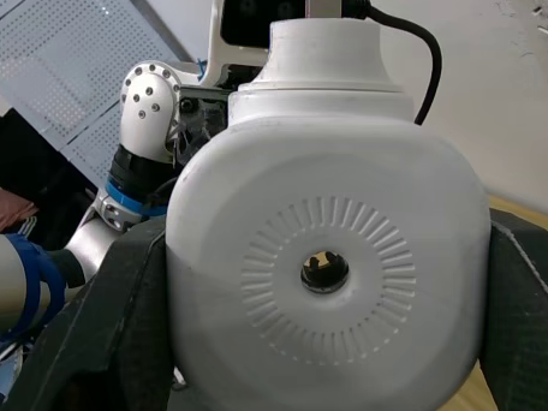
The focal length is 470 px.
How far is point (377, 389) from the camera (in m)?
0.081
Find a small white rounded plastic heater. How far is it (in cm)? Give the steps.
Pixel: (327, 236)
Endpoints: (167, 225), (489, 225)
Span in pixels = 489 - 167 = 322 px
Actual span ≈ 5.6 cm
Distance from the camera = focal length · actual span / span in pixels = 470 · 5.6 / 322 = 8.2 cm
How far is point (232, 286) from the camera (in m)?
0.079
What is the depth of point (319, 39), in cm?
8.6
